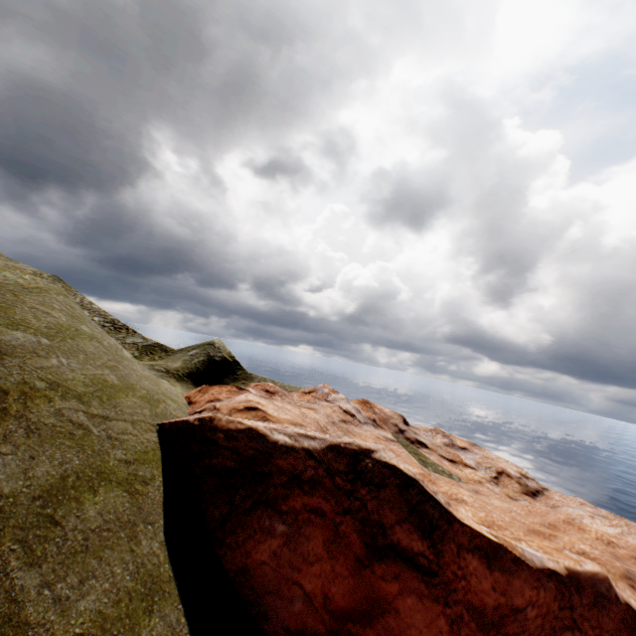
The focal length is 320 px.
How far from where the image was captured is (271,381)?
33.7 m

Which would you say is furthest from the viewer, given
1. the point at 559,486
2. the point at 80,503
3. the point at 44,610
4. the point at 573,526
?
the point at 559,486

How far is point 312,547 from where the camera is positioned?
11625 millimetres

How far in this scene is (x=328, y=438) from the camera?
14195mm

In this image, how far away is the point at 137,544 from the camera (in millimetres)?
9844

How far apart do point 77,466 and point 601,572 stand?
2205cm

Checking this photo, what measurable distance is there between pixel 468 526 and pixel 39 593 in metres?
13.3

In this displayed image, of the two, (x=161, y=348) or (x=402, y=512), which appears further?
(x=161, y=348)

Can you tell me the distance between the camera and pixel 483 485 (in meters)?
27.4

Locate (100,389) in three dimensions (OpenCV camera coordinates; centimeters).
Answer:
(-889, 291, 1302)

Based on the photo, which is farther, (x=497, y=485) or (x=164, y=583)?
(x=497, y=485)

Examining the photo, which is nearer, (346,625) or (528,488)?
(346,625)

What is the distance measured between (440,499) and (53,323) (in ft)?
59.8

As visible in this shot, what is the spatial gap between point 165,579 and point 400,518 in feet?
27.1

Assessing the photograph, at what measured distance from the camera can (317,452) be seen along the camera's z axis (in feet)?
44.7

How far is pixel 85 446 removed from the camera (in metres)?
10.8

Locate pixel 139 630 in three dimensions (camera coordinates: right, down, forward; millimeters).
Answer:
(-4715, 8262, 8406)

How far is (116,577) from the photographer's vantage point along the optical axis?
8852 mm

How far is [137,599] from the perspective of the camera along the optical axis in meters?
8.85

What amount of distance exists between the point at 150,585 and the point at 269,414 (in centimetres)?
794

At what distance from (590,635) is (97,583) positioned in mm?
18078

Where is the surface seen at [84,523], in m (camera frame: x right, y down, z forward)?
(-6.73, 5.92, 9.18)

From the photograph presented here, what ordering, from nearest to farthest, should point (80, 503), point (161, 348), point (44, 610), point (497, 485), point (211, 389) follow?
point (44, 610), point (80, 503), point (211, 389), point (497, 485), point (161, 348)
